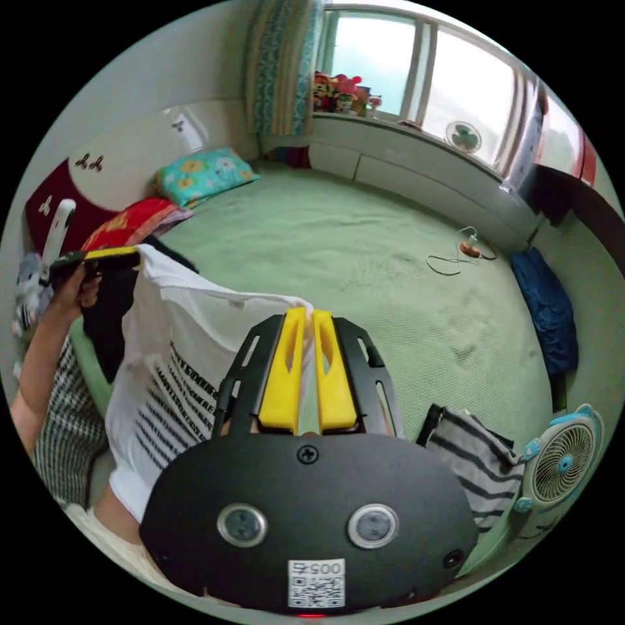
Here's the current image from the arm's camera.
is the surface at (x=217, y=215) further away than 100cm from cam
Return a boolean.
false
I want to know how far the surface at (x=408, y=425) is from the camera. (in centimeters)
about 25.4cm
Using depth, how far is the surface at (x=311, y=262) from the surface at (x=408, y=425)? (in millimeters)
about 422mm
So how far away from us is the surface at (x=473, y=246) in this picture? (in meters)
about 0.604m
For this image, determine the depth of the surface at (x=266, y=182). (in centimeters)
about 81.0cm
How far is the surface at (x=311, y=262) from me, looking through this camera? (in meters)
about 0.461m
